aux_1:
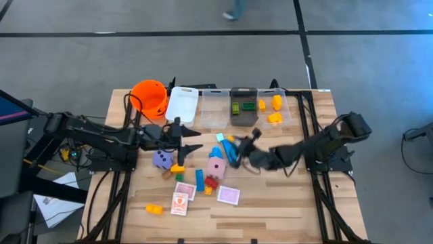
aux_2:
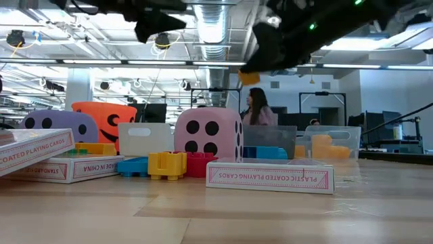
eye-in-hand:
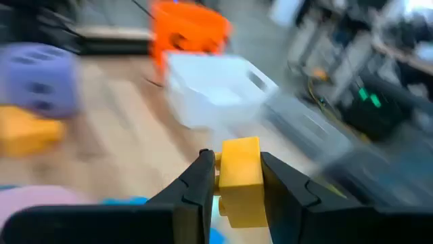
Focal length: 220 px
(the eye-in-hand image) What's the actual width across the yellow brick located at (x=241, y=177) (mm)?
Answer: 18 millimetres
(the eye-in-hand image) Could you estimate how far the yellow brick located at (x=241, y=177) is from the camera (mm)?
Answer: 93 millimetres
